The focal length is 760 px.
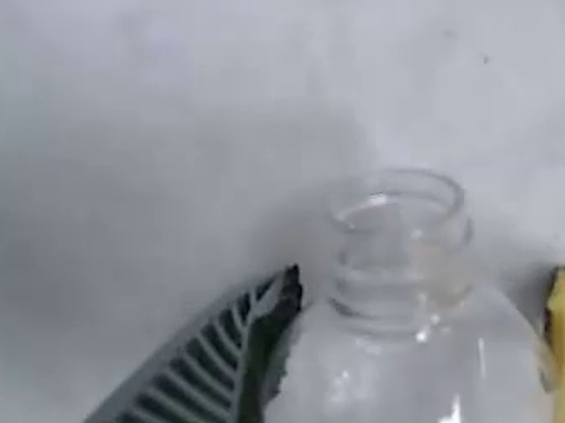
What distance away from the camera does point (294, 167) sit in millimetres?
120

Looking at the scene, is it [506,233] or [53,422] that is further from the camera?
[53,422]

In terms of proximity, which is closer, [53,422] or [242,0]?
[242,0]

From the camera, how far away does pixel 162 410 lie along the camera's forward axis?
99 millimetres

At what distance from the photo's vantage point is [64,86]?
0.119m

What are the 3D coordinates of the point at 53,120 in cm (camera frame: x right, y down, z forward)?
(-3.5, -1.4, 12.2)

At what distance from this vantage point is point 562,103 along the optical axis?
0.110 m

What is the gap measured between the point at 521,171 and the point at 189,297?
0.193 ft

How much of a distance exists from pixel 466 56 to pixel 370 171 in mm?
23

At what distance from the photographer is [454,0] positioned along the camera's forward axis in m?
0.106

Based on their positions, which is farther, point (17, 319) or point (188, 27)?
point (17, 319)

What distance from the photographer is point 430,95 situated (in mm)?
113

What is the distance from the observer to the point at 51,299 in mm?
135

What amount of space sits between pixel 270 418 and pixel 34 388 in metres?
0.055

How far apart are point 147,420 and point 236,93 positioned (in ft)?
0.158

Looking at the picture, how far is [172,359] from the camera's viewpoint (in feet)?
0.348

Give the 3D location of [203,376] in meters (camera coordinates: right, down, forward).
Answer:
(-0.010, 0.022, 0.103)

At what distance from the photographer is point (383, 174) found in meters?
0.118

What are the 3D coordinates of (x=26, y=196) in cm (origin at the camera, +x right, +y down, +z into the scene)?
(-4.0, -0.3, 12.7)

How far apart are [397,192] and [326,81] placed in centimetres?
2.0

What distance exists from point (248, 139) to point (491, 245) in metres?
0.043
